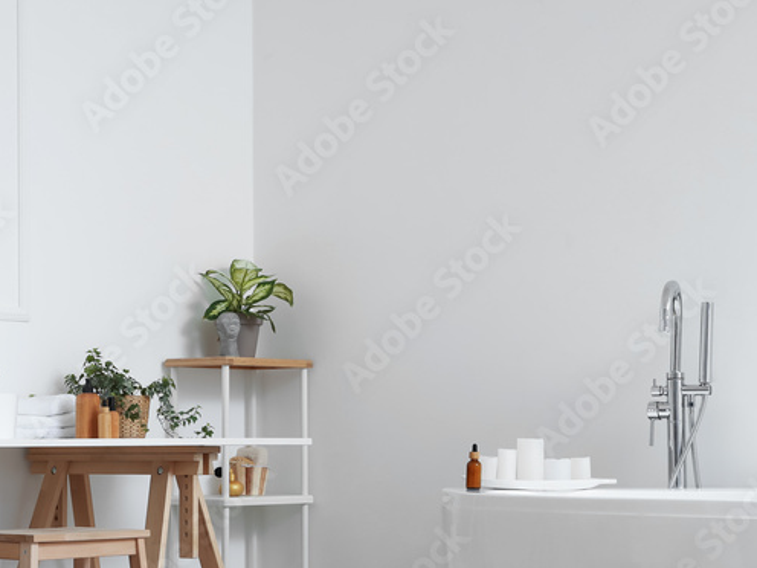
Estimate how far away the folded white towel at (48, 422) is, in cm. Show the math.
Endpoints: (15, 418), (74, 424)
True size ≈ 16.7 cm
Apparent size = √((74 − 15)² + (424 − 418)²) = 59 px
Focal length ≈ 1480 px
Depth = focal length × true size / apparent size = 1480 × 16.7 / 59 = 418.9 cm
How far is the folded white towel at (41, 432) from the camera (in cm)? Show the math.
Endpoints: (15, 433), (74, 431)
True size ≈ 16.9 cm
Apparent size = √((74 − 15)² + (433 − 431)²) = 59 px
Depth = focal length × true size / apparent size = 1480 × 16.9 / 59 = 423.9 cm
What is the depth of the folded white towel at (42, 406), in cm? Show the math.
Endpoints: (17, 407), (75, 403)
True size ≈ 16.7 cm
Apparent size = √((75 − 17)² + (407 − 403)²) = 58 px
Depth = focal length × true size / apparent size = 1480 × 16.7 / 58 = 426.1 cm
